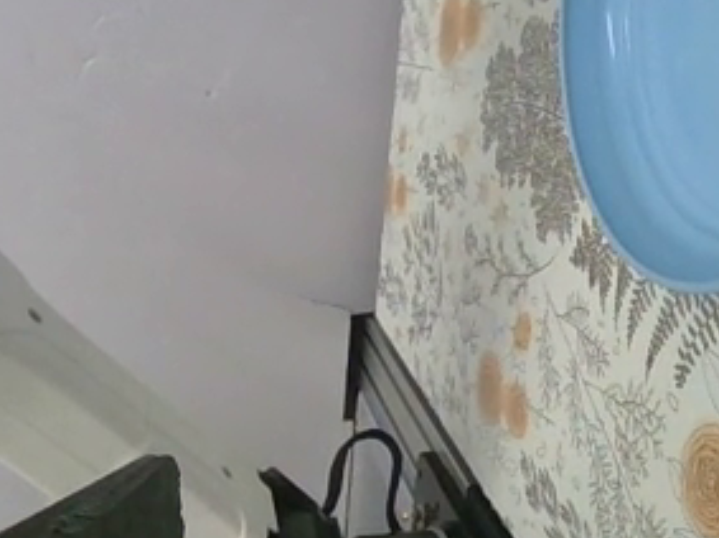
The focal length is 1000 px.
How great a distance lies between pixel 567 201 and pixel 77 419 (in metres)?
0.225

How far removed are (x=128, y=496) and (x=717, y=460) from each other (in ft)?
0.769

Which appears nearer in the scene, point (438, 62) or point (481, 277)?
point (481, 277)

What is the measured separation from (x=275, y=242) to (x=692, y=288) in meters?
0.532

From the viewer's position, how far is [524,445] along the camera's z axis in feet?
1.544

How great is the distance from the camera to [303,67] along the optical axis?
74.2 cm

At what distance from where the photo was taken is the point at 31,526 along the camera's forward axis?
0.114 meters

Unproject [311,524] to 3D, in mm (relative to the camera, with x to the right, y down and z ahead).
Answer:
(-25, 134, 521)

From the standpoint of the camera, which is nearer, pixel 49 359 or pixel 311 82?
pixel 49 359

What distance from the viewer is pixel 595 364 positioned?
0.398m

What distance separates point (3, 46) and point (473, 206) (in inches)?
13.77

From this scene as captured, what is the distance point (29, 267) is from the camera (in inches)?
29.59

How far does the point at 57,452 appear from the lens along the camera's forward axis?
427 millimetres

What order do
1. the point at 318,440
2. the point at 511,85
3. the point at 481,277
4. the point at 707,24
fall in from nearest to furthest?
the point at 707,24 → the point at 511,85 → the point at 481,277 → the point at 318,440

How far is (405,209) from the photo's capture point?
698 millimetres

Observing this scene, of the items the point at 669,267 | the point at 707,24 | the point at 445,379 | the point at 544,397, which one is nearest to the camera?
the point at 669,267

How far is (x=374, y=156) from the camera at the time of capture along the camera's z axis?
0.774 m

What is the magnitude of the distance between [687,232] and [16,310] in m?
0.260

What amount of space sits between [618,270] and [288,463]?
20.42 inches

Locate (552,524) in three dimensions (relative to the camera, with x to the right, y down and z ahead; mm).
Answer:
(87, 115, 437)

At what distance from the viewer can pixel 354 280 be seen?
80.4cm

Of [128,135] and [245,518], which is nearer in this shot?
[245,518]

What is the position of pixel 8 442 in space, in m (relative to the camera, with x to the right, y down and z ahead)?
(-0.143, 0.072, 0.421)
